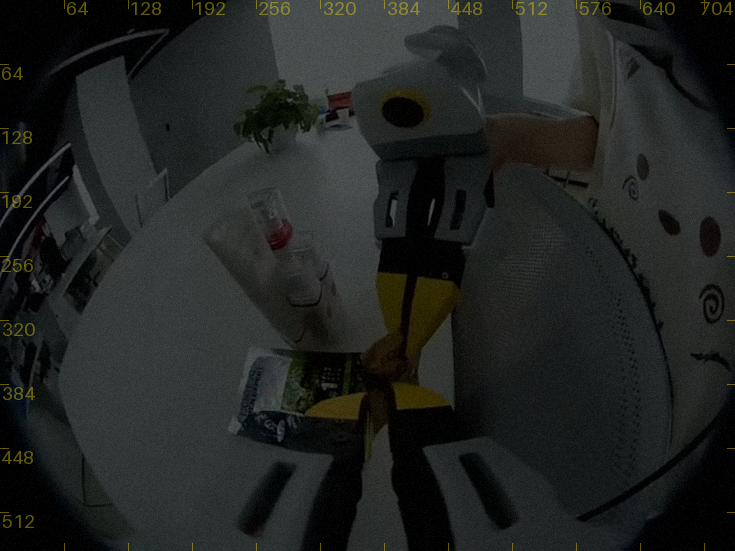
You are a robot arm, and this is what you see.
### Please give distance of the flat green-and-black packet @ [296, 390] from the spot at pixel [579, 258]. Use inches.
12.1

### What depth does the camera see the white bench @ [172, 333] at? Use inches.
11.8

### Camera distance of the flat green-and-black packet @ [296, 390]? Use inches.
9.1

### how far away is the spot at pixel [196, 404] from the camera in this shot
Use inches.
8.6

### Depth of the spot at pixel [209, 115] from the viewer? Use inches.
71.6

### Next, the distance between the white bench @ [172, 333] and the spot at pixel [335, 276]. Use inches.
12.1

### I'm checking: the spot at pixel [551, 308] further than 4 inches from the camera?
Yes.

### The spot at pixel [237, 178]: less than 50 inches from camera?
Yes.

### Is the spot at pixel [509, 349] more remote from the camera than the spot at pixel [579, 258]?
Yes.

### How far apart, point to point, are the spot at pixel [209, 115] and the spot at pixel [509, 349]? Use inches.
124.6

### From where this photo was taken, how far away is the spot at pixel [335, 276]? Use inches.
13.6

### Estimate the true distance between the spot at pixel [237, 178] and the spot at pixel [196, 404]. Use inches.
32.2

